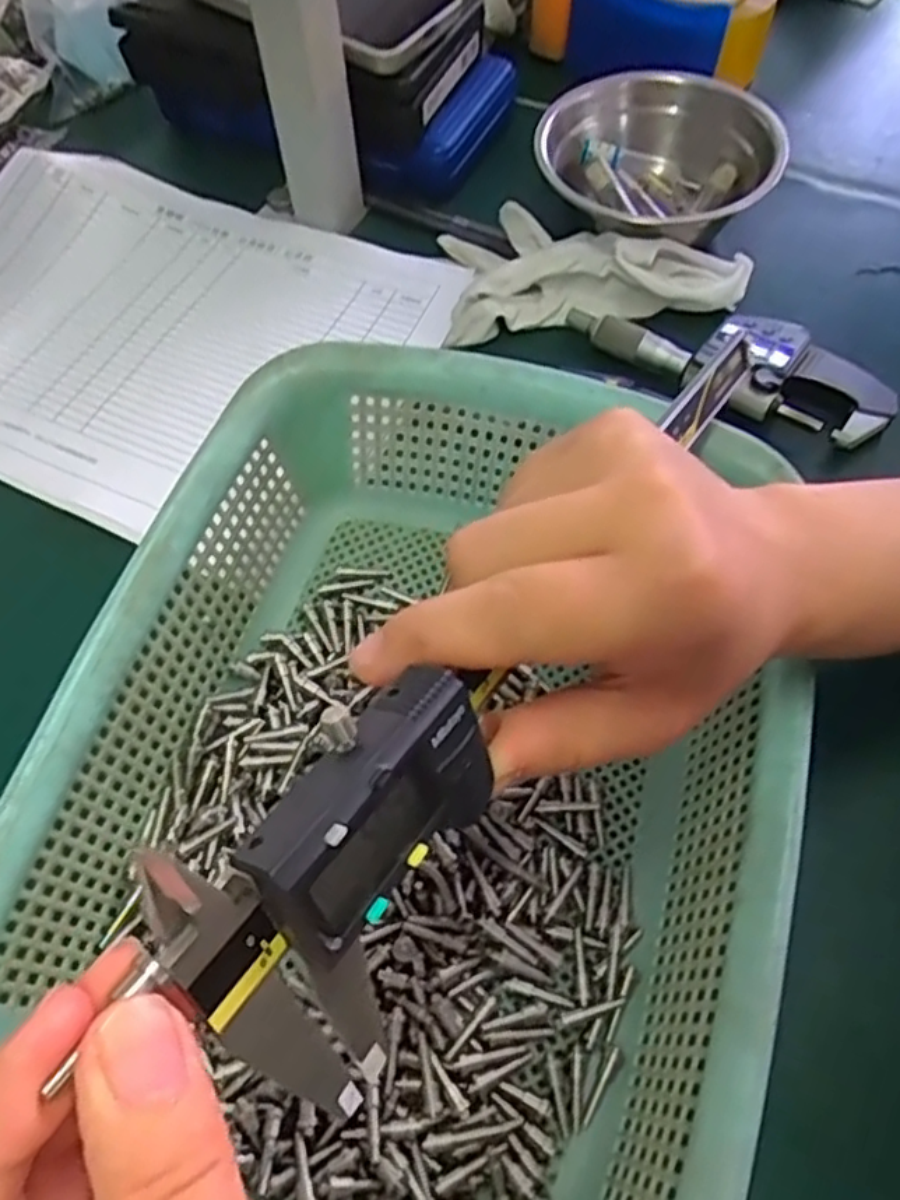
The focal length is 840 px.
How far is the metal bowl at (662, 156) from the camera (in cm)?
47.4
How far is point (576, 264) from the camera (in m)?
0.448
